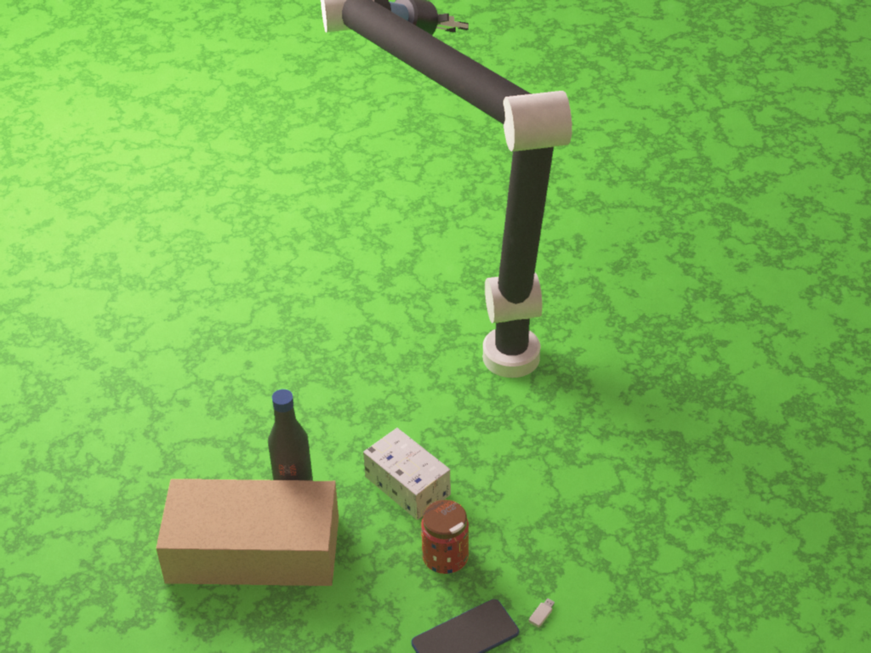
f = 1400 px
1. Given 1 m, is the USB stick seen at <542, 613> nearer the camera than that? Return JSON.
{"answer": false}
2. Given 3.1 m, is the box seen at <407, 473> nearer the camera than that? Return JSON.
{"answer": true}
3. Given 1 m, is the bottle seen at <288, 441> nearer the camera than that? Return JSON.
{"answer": false}
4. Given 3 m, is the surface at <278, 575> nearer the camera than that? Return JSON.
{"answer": true}
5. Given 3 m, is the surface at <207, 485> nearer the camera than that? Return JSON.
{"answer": true}
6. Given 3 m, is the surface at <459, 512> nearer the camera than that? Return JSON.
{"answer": true}
